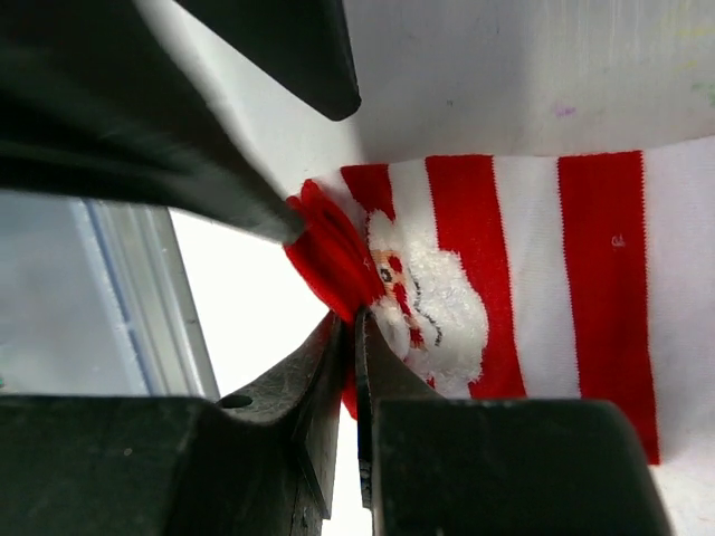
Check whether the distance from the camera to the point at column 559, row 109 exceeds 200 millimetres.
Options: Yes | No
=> No
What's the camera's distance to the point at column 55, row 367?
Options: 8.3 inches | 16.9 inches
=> 16.9 inches
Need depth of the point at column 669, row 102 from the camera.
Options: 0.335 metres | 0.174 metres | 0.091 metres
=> 0.091 metres
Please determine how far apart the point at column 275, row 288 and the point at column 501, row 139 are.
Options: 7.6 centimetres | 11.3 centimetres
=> 11.3 centimetres
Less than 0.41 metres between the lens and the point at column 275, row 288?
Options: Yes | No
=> Yes
